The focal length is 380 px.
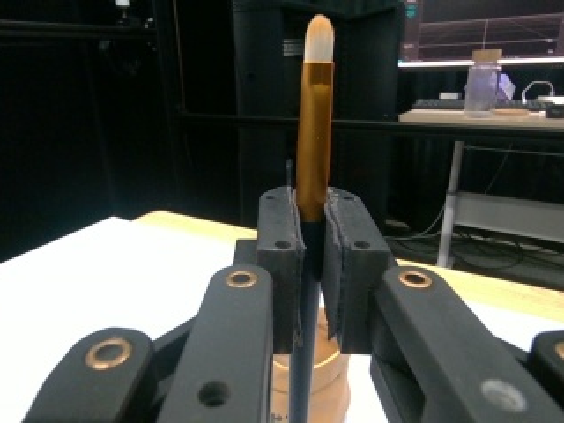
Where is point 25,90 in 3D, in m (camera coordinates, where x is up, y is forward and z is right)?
(0.361, 1.122, -0.766)

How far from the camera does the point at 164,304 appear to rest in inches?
16.57

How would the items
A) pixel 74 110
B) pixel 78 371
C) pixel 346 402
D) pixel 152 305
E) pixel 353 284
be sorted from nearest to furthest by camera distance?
pixel 78 371 → pixel 353 284 → pixel 346 402 → pixel 152 305 → pixel 74 110

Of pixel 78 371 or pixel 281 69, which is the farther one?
pixel 281 69

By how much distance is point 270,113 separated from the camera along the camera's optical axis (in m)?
1.618

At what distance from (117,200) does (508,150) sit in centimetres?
153.6

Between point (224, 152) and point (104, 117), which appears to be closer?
point (104, 117)

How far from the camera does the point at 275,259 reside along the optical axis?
3.04 inches

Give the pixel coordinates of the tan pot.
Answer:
[318,376]

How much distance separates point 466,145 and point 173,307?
57.83 inches

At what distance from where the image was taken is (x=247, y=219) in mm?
1623

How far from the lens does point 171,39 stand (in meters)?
1.396

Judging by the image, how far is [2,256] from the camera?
3.721 ft

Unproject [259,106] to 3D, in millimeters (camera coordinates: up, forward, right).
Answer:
(431, 1574, -91)

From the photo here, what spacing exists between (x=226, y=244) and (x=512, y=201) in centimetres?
138.7

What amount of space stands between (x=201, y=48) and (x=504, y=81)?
42.02 inches

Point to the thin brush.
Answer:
(314, 133)

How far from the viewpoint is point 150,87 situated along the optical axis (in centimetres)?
148.4

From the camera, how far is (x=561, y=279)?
1.669 m
